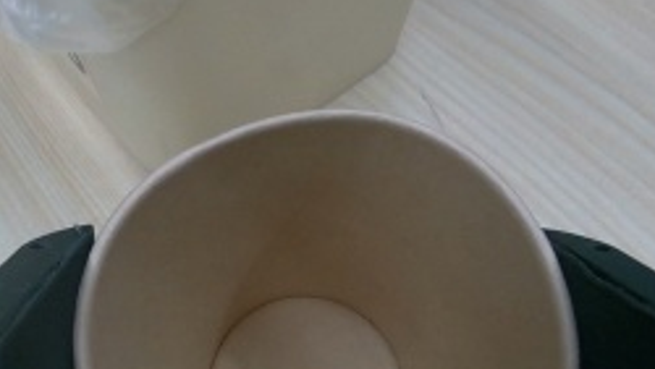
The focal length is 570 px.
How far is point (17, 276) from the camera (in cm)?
7.6
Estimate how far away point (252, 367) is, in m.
0.145
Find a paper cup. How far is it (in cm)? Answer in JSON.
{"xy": [320, 328], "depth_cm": 14.9}
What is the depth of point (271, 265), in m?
0.131
